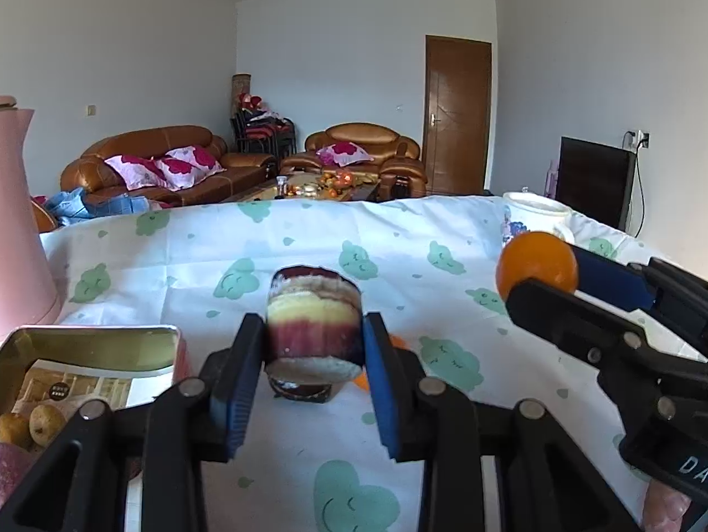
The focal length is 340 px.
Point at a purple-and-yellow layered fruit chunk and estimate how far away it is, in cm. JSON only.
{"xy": [314, 309], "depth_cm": 10.9}
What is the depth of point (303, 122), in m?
4.342
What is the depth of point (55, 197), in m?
1.182
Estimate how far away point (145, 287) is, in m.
0.340
